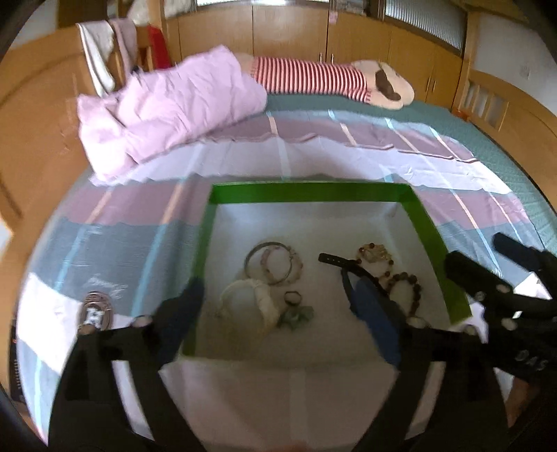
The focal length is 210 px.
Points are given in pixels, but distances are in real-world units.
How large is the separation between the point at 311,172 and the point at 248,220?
0.17 meters

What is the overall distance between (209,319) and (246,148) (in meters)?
0.37

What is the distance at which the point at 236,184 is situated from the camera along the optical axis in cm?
25.8

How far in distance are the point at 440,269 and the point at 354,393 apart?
0.17m

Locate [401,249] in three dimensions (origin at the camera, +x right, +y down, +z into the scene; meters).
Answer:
(0.180, 0.042, 0.273)

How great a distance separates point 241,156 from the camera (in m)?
0.44

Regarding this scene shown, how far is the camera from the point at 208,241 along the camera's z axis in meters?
0.23

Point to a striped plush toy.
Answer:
[313, 77]

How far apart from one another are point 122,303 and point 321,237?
291 mm

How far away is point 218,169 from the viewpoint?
0.40m

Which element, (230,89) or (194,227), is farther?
(230,89)

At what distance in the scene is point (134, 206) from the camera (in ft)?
1.10

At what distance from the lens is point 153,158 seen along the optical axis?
44.4 cm

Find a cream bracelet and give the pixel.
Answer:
[260,303]

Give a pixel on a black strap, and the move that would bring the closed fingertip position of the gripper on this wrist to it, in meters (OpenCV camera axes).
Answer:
[343, 266], offset (0.080, 0.021, 0.119)

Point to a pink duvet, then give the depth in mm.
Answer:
[167, 108], 423 mm

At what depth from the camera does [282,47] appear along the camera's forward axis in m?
0.83

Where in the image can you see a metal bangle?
[268,263]

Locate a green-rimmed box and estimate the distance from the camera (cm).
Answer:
(310, 193), 27.2 cm

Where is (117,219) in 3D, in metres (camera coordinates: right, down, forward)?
(-0.294, -0.002, 0.312)

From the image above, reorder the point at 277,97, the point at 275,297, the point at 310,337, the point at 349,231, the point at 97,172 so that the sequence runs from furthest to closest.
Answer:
the point at 277,97, the point at 97,172, the point at 349,231, the point at 275,297, the point at 310,337

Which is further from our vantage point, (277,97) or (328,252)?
(277,97)

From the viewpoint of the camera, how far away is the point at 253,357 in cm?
18.6
